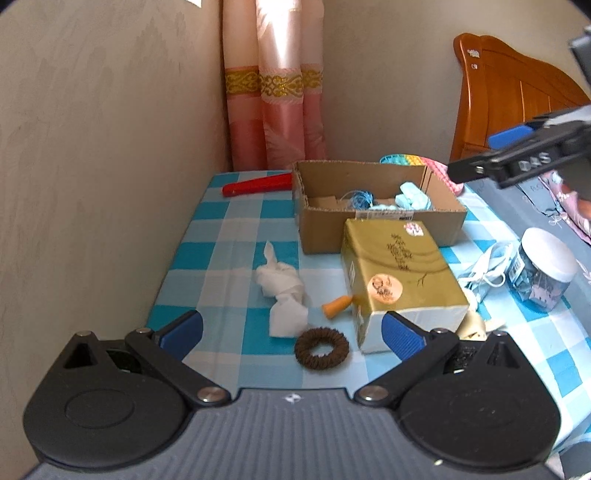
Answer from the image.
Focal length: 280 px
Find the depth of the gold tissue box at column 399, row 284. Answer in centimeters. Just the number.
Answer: 21.6
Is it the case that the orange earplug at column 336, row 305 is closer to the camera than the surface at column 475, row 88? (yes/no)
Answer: yes
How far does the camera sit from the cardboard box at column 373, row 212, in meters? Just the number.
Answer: 0.301
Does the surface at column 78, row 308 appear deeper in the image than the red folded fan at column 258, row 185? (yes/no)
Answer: no
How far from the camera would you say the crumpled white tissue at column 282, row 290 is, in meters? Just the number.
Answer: 0.261
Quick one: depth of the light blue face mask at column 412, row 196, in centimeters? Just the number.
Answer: 38.8
